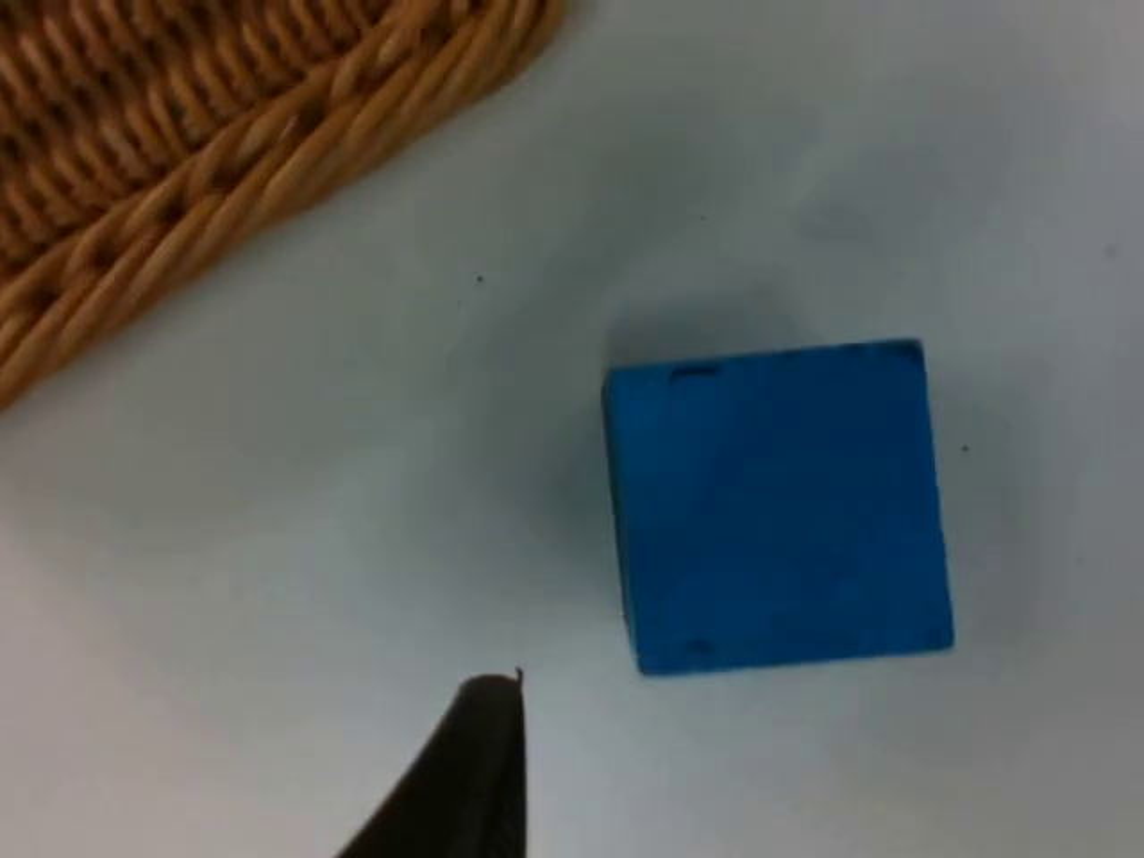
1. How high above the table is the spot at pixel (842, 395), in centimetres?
4.9 cm
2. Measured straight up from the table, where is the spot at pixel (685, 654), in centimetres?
4.9 cm
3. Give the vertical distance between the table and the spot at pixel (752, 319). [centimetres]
0.0 cm
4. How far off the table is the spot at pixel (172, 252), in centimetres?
6.4 cm
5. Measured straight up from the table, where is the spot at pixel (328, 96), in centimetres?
6.4 cm
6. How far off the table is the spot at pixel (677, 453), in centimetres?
4.9 cm
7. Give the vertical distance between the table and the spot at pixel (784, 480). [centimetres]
4.9 cm
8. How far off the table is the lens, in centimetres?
21.9 cm
